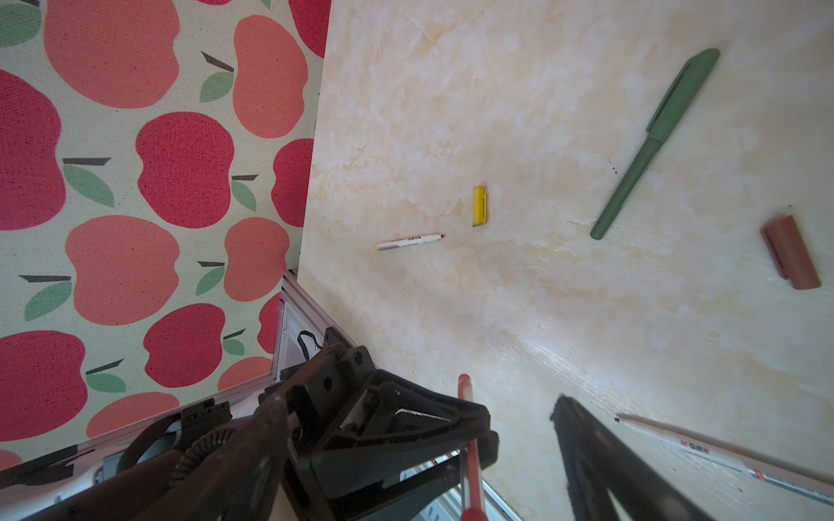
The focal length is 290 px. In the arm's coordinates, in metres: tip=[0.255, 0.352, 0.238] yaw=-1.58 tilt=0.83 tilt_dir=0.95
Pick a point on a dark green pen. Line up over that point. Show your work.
Dark green pen: pixel (696, 69)
Going straight down, the gripper lands at: (589, 307)
Offset right in the image ≈ 0.066 m
Offset up in the image ≈ 0.169 m
Image right, in the arm's axes = (cos(yaw), sin(yaw)) = (cos(-1.58), sin(-1.58)) = (-0.009, -1.000)
Image up, in the arm's axes = (-sin(yaw), cos(yaw)) = (1.000, -0.009)
Move = offset right * image right + offset up * image up = 0.066 * (-0.009, -1.000) + 0.169 * (1.000, -0.009) = (0.168, -0.068) m
New position = tip + move = (0.255, 0.352) + (0.168, -0.068) = (0.423, 0.284) m
Length of the move = sqrt(0.168^2 + (-0.068)^2) = 0.181 m
Lined up to begin with (within 0.02 m)? 0.181 >= 0.02, so no
